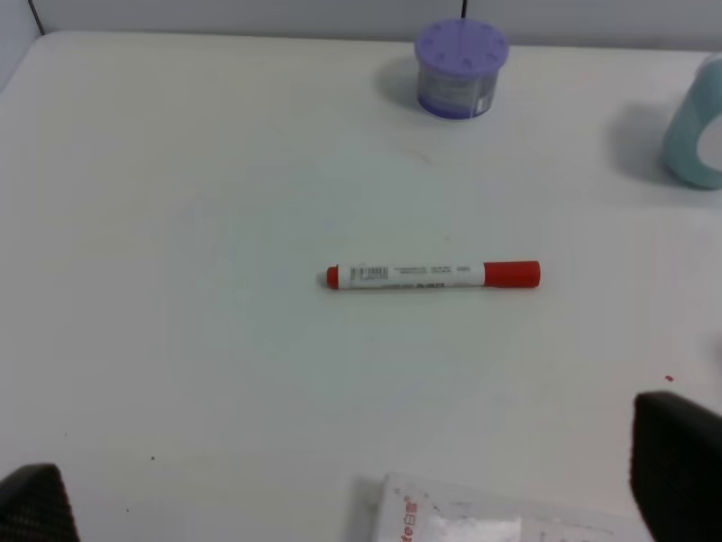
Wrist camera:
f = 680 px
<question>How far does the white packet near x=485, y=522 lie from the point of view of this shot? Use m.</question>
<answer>The white packet near x=485, y=522 sits about 0.305 m away.</answer>
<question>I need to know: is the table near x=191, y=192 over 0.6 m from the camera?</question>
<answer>no</answer>
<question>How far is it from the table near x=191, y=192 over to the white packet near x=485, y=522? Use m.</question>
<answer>I'd say 0.301 m.</answer>
